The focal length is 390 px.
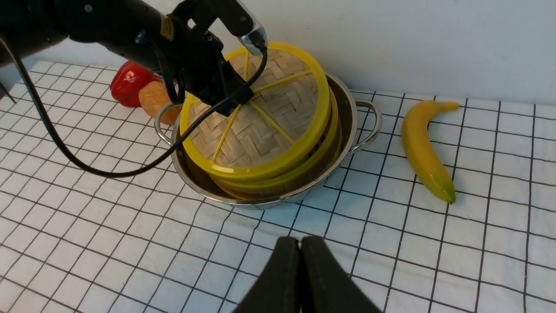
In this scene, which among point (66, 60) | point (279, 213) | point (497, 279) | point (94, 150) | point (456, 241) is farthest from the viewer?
point (66, 60)

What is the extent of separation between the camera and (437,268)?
483 millimetres

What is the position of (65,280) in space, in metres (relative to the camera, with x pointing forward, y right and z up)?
(0.584, -0.325, -0.173)

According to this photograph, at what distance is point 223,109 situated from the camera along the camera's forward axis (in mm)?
467

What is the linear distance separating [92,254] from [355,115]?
0.446m

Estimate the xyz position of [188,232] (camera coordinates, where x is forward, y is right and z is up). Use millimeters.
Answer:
(588, -146, -103)

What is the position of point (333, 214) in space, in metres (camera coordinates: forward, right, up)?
(0.555, 0.067, -0.073)

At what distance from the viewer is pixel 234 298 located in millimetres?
512

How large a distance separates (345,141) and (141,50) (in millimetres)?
295

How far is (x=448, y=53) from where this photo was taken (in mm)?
580

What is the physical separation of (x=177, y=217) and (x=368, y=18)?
0.413 metres

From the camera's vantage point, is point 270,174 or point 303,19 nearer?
point 270,174

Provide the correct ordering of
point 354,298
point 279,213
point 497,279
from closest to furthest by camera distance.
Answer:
point 354,298, point 497,279, point 279,213

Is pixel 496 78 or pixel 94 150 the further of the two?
pixel 94 150

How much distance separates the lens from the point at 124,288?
0.555 m

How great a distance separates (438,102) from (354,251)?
0.903 ft

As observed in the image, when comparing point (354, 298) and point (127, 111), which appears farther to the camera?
point (127, 111)

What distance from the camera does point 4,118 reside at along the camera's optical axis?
870 mm

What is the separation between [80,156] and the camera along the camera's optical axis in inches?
29.13

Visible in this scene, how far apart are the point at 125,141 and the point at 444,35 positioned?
1.868 ft

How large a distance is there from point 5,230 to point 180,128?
1.241ft

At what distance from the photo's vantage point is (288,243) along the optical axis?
0.109 metres

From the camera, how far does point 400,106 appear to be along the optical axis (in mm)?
651
